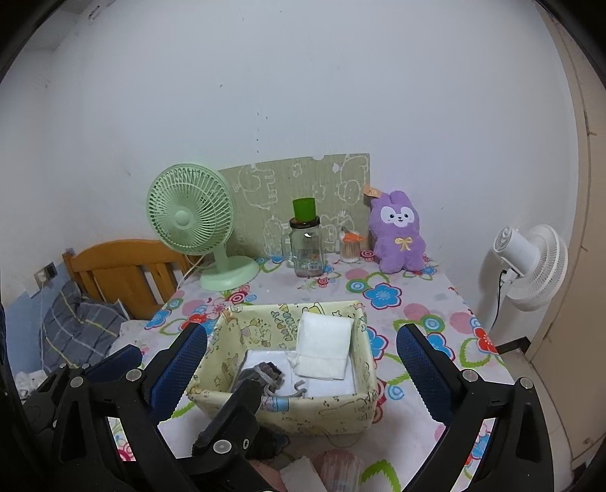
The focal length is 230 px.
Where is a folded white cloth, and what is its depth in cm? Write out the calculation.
Location: (322, 348)
Opposite edges: (296, 342), (349, 350)
Span in pixels = sqrt((349 - 296)^2 + (350 - 342)^2) = 54 px
Actual span ≈ 7.0 cm
Distance = focal length * actual span / span in pixels = 230 * 7.0 / 54 = 29.8 cm
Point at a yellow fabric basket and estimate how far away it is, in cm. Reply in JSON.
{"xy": [318, 413], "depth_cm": 18.4}
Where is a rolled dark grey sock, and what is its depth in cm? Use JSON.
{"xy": [261, 373], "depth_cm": 27.5}
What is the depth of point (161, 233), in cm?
47.5
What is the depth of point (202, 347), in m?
0.104
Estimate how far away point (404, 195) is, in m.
0.576
